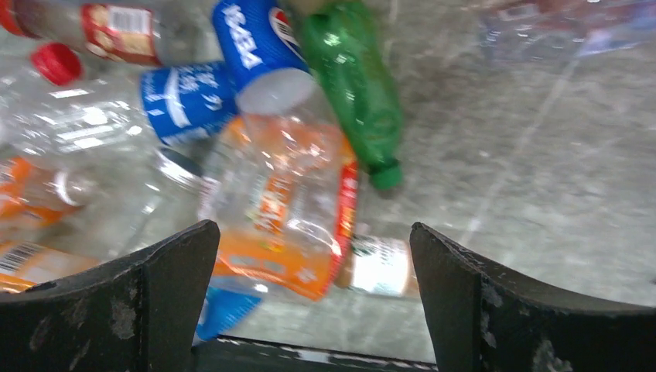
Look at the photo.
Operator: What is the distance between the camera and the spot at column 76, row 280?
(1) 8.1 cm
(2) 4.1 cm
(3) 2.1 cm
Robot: 1
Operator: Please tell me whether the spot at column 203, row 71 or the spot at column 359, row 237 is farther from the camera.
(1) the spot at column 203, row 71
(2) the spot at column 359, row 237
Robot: 2
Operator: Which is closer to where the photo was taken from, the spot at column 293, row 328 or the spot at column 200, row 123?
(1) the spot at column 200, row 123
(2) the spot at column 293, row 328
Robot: 1
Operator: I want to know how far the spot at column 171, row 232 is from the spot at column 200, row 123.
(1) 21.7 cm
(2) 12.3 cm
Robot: 2
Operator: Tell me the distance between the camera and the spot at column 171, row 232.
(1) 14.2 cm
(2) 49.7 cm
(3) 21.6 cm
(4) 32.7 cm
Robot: 4
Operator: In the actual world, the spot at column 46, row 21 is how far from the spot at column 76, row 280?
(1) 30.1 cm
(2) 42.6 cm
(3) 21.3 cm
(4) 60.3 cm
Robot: 1
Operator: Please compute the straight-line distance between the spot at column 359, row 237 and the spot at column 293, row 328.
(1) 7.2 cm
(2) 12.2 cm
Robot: 2
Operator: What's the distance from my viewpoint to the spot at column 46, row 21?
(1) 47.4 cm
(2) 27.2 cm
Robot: 2
